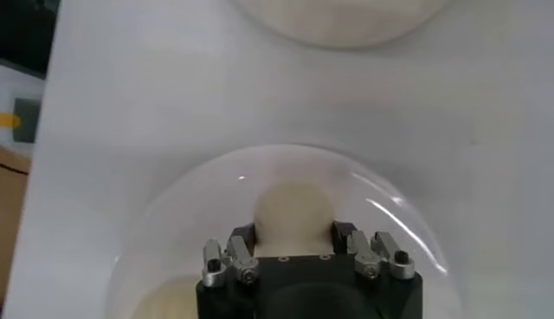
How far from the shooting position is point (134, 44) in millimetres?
297

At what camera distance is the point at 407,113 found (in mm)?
303

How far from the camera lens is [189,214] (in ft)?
0.897

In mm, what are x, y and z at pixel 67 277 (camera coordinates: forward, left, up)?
(270, 203, -108)

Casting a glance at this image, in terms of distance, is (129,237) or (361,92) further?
(361,92)

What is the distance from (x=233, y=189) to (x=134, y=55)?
0.176 metres

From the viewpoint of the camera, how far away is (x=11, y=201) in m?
0.943

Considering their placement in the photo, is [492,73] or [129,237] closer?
[129,237]

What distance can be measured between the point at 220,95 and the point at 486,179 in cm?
29.3

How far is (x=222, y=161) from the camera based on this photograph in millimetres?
278

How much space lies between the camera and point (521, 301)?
286mm

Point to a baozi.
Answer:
(293, 206)

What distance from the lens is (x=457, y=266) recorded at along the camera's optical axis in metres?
0.286

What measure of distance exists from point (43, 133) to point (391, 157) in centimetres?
35.5

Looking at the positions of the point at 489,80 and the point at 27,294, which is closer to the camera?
the point at 27,294

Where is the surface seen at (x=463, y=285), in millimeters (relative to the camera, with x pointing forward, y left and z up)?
(285, -186, -122)

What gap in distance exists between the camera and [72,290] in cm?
26.9

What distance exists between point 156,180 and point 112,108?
88 mm
